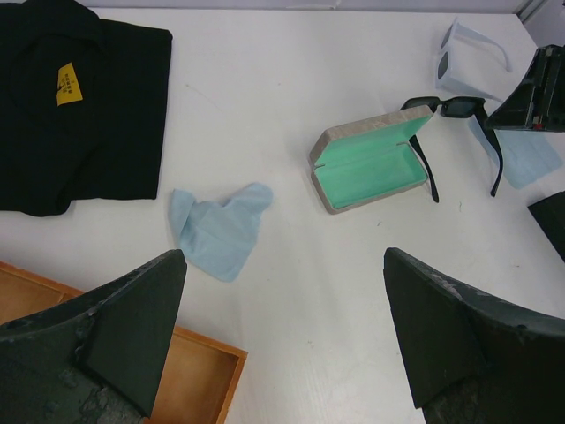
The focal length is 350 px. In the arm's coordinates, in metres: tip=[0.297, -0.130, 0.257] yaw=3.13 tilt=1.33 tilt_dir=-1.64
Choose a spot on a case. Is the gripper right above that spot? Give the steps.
Case: pixel (364, 161)
Spot straight below the gripper: (234, 325)
Offset right in the picture ≈ 0.165 m
Offset up in the picture ≈ 0.220 m
Picture right, in the arm's axes = (cos(yaw), sin(yaw)) = (cos(3.13), sin(3.13)) = (-1.000, 0.012)
Picture up, in the arm's axes = (-sin(yaw), cos(yaw)) = (-0.012, -1.000)
Move = offset right · picture right + offset up · picture up = 0.165 · (-1.000, 0.012) + 0.220 · (-0.012, -1.000) = (-0.168, -0.218) m
Target = tip + move = (0.297, -0.130) + (-0.168, -0.218) = (0.129, -0.348) m
Length of the move = √((-0.168)² + (-0.218)²) = 0.275 m
Lined up (within 0.02 m)? 0.275 ≥ 0.02, so no
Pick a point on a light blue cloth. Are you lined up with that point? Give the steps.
Light blue cloth: pixel (216, 234)
Spot straight below the gripper: (234, 325)
Offset right in the picture ≈ -0.026 m
Offset up in the picture ≈ 0.097 m
Picture right, in the arm's axes = (cos(yaw), sin(yaw)) = (cos(3.13), sin(3.13)) = (-1.000, 0.012)
Picture up, in the arm's axes = (-sin(yaw), cos(yaw)) = (-0.012, -1.000)
Move = offset right · picture right + offset up · picture up = -0.026 · (-1.000, 0.012) + 0.097 · (-0.012, -1.000) = (0.025, -0.097) m
Target = tip + move = (0.297, -0.130) + (0.025, -0.097) = (0.322, -0.227) m
Length of the move = √(0.025² + (-0.097)²) = 0.100 m
Lined up (within 0.02 m)? 0.100 ≥ 0.02, so no
